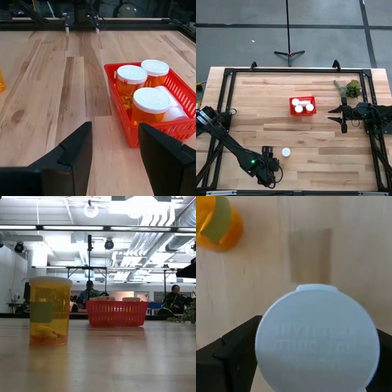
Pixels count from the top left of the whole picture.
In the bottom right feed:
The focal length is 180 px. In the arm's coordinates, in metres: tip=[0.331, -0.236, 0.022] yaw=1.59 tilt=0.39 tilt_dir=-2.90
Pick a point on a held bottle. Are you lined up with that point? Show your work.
Held bottle: at (318, 344)
Where the gripper would land: (307, 326)
Error right in the image ≈ 0.005 m
Error up in the image ≈ 0.000 m
Image right, in the arm's axes = (cos(yaw), sin(yaw)) = (cos(1.59), sin(1.59)) = (-0.019, 1.000)
Image up, in the arm's axes = (-sin(yaw), cos(yaw)) = (-1.000, -0.019)
Move = error right × image right + error up × image up = 0.005 × (-0.019, 1.000) + 0.000 × (-1.000, -0.019) = (0.000, 0.005) m
Goal = tip + move = (0.331, -0.236) + (0.000, 0.005) = (0.331, -0.231) m
Length of the move = √(0.000² + 0.005²) = 0.005 m
Lined up (within 0.02 m)? 0.005 < 0.02, so yes
